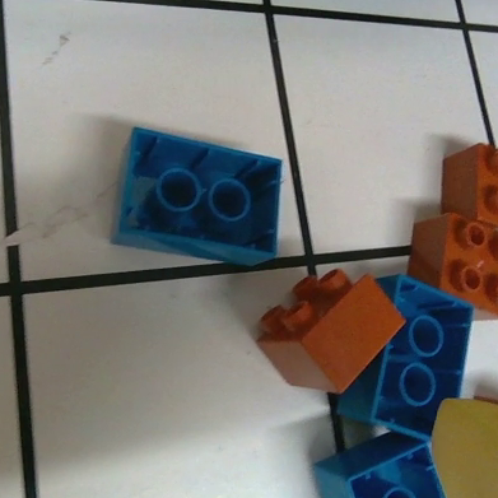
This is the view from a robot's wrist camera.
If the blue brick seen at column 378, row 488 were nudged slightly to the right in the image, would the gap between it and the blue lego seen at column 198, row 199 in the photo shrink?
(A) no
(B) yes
A

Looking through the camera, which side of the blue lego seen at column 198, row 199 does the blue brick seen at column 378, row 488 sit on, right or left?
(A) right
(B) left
A

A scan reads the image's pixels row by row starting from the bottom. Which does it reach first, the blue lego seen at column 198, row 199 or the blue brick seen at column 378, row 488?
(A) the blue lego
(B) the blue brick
B

